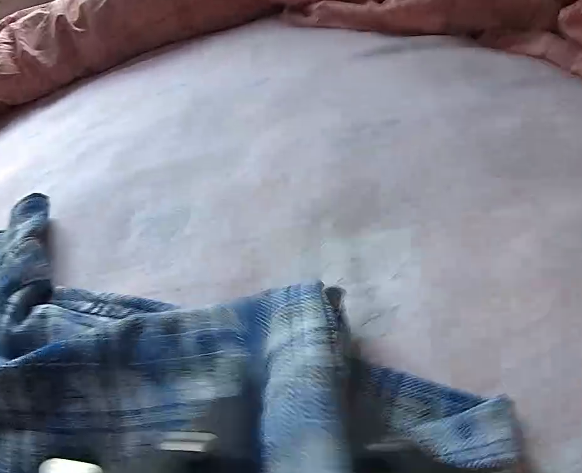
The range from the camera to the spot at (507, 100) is 28.8 cm.
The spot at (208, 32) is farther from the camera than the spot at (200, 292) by 47.3 cm.
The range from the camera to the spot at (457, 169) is 22.4 cm.
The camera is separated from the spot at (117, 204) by 26.2 cm.
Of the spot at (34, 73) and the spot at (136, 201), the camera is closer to the spot at (136, 201).
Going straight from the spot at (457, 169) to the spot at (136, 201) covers 21.7 cm.
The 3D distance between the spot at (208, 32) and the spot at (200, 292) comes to 64.5 cm.
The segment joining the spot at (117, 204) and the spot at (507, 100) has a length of 33.4 cm.
